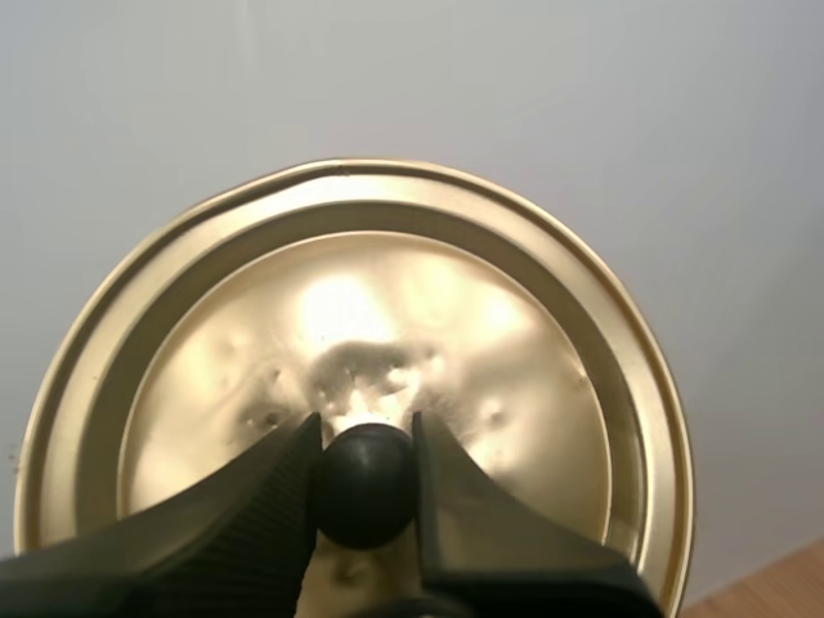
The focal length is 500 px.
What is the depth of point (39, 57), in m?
0.306
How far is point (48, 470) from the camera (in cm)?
12.7
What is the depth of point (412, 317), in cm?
14.1
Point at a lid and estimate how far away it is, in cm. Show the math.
Location: (355, 292)
Edge pixels: (65, 341), (677, 402)
Apparent size = √((677 − 65)² + (402 − 341)²) = 615 px
Actual size ≈ 16.3 cm
Depth = focal length × actual size / apparent size = 500 × 16.3 / 615 = 13.3 cm
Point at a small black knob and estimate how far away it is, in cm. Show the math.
Location: (365, 477)
Edge pixels: (363, 425), (363, 549)
Apparent size = 549 − 425 = 124 px
Actual size ≈ 2.8 cm
Depth = focal length × actual size / apparent size = 500 × 2.8 / 124 = 11.3 cm
